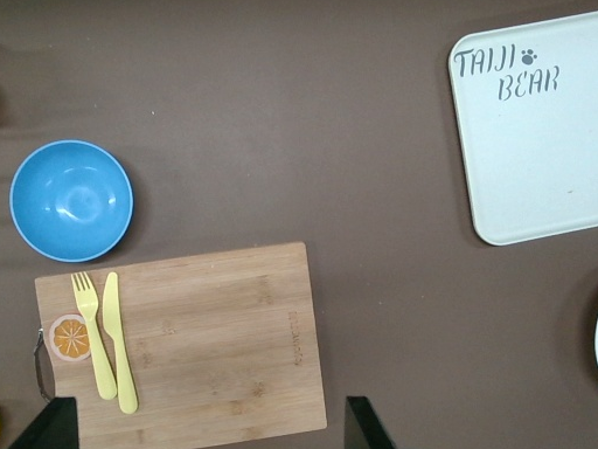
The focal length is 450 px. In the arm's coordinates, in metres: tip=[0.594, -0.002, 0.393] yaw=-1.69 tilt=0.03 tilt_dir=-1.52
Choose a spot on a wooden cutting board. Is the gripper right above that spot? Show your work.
Wooden cutting board: at (220, 324)
Where the gripper would land: (222, 261)
Gap right in the picture ≈ -0.004 m
Gap up in the picture ≈ -0.078 m
Picture right, in the arm's axes = (cos(yaw), sin(yaw)) = (cos(-1.69), sin(-1.69)) = (-0.119, -0.993)
Picture up, in the arm's axes = (-sin(yaw), cos(yaw)) = (0.993, -0.119)
Move = gap right × picture right + gap up × picture up = -0.004 × (-0.119, -0.993) + (-0.078) × (0.993, -0.119) = (-0.077, 0.013) m
Goal = tip + move = (0.594, -0.002) + (-0.077, 0.013) = (0.517, 0.011) m
Length of the move = √((-0.077)² + 0.013²) = 0.078 m
Lined up (within 0.02 m)? 0.078 ≥ 0.02, so no
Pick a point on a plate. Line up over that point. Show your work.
Plate: at (71, 194)
Where the gripper would land: (222, 261)
Gap right in the picture ≈ -0.177 m
Gap up in the picture ≈ 0.083 m
Picture right, in the arm's axes = (cos(yaw), sin(yaw)) = (cos(-1.69), sin(-1.69)) = (-0.119, -0.993)
Picture up, in the arm's axes = (-sin(yaw), cos(yaw)) = (0.993, -0.119)
Move = gap right × picture right + gap up × picture up = -0.177 × (-0.119, -0.993) + 0.083 × (0.993, -0.119) = (0.103, 0.166) m
Goal = tip + move = (0.594, -0.002) + (0.103, 0.166) = (0.697, 0.164) m
Length of the move = √(0.103² + 0.166²) = 0.195 m
Lined up already (within 0.02 m)? 0.195 ≥ 0.02, so no
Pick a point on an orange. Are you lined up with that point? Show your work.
Orange: at (69, 340)
Where the gripper would land: (222, 261)
Gap right in the picture ≈ -0.184 m
Gap up in the picture ≈ -0.092 m
Picture right, in the arm's axes = (cos(yaw), sin(yaw)) = (cos(-1.69), sin(-1.69)) = (-0.119, -0.993)
Picture up, in the arm's axes = (-sin(yaw), cos(yaw)) = (0.993, -0.119)
Move = gap right × picture right + gap up × picture up = -0.184 × (-0.119, -0.993) + (-0.092) × (0.993, -0.119) = (-0.069, 0.194) m
Goal = tip + move = (0.594, -0.002) + (-0.069, 0.194) = (0.525, 0.192) m
Length of the move = √((-0.069)² + 0.194²) = 0.206 m
Lined up (within 0.02 m)? 0.206 ≥ 0.02, so no
